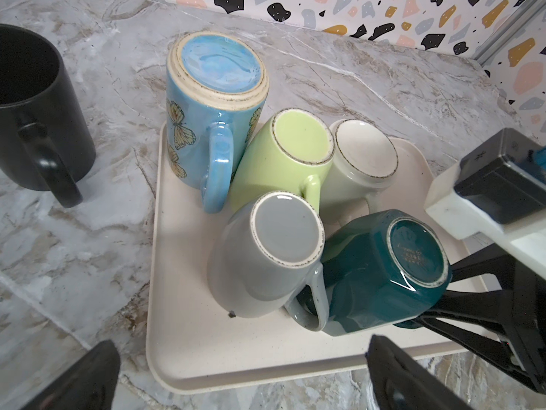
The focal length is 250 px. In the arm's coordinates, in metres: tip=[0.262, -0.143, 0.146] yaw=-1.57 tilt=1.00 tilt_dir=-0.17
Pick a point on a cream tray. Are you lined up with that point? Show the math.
Cream tray: pixel (200, 344)
Spot straight below the gripper: (203, 356)
Gap right in the image ≈ -0.003 m
Gap up in the image ≈ 0.008 m
Image right, in the arm's axes = (cos(yaw), sin(yaw)) = (cos(-1.57), sin(-1.57)) = (0.001, -1.000)
Image up, in the arm's axes = (-sin(yaw), cos(yaw)) = (1.000, 0.001)
Move = gap right * image right + gap up * image up = -0.003 * (0.001, -1.000) + 0.008 * (1.000, 0.001) = (0.008, 0.003) m
Target = tip + move = (0.262, -0.143) + (0.008, 0.003) = (0.270, -0.140) m
Distance to move = sqrt(0.008^2 + 0.003^2) = 0.009 m
Lined up (within 0.02 m)? 0.009 < 0.02, so yes
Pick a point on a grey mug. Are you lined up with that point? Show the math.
Grey mug: pixel (263, 258)
Spot straight below the gripper: (203, 356)
Gap right in the image ≈ 0.020 m
Gap up in the image ≈ 0.046 m
Image right, in the arm's axes = (cos(yaw), sin(yaw)) = (cos(-1.57), sin(-1.57)) = (0.001, -1.000)
Image up, in the arm's axes = (-sin(yaw), cos(yaw)) = (1.000, 0.001)
Move = gap right * image right + gap up * image up = 0.020 * (0.001, -1.000) + 0.046 * (1.000, 0.001) = (0.046, -0.020) m
Target = tip + move = (0.262, -0.143) + (0.046, -0.020) = (0.308, -0.163) m
Distance to move = sqrt(0.046^2 + (-0.020)^2) = 0.050 m
Lined up (within 0.02 m)? 0.050 >= 0.02, so no
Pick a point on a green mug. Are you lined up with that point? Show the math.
Green mug: pixel (278, 160)
Spot straight below the gripper: (203, 356)
Gap right in the image ≈ 0.036 m
Gap up in the image ≈ 0.121 m
Image right, in the arm's axes = (cos(yaw), sin(yaw)) = (cos(-1.57), sin(-1.57)) = (0.001, -1.000)
Image up, in the arm's axes = (-sin(yaw), cos(yaw)) = (1.000, 0.001)
Move = gap right * image right + gap up * image up = 0.036 * (0.001, -1.000) + 0.121 * (1.000, 0.001) = (0.121, -0.036) m
Target = tip + move = (0.262, -0.143) + (0.121, -0.036) = (0.383, -0.179) m
Distance to move = sqrt(0.121^2 + (-0.036)^2) = 0.126 m
Lined up (within 0.02 m)? 0.126 >= 0.02, so no
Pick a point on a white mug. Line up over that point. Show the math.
White mug: pixel (361, 160)
Spot straight below the gripper: (203, 356)
Gap right in the image ≈ 0.129 m
Gap up in the image ≈ 0.151 m
Image right, in the arm's axes = (cos(yaw), sin(yaw)) = (cos(-1.57), sin(-1.57)) = (0.001, -1.000)
Image up, in the arm's axes = (-sin(yaw), cos(yaw)) = (1.000, 0.001)
Move = gap right * image right + gap up * image up = 0.129 * (0.001, -1.000) + 0.151 * (1.000, 0.001) = (0.151, -0.129) m
Target = tip + move = (0.262, -0.143) + (0.151, -0.129) = (0.413, -0.272) m
Distance to move = sqrt(0.151^2 + (-0.129)^2) = 0.199 m
Already lined up (within 0.02 m)? 0.199 >= 0.02, so no
